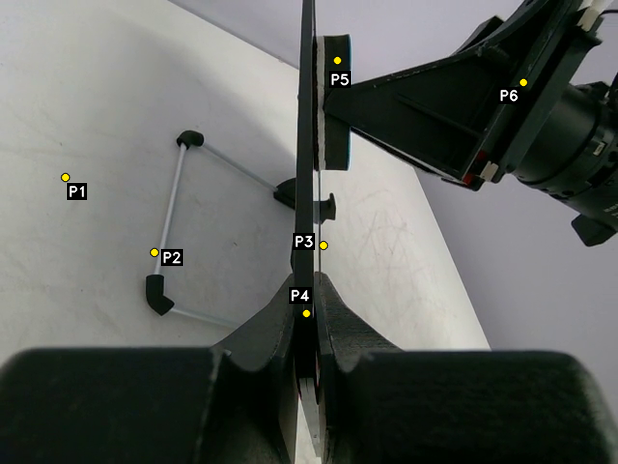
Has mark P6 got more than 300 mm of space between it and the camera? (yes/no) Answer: no
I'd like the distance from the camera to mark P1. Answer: 225 mm
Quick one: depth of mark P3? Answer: 423 mm
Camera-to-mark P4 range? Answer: 101 mm
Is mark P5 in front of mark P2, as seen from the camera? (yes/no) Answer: yes
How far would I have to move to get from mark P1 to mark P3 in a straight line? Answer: 259 mm
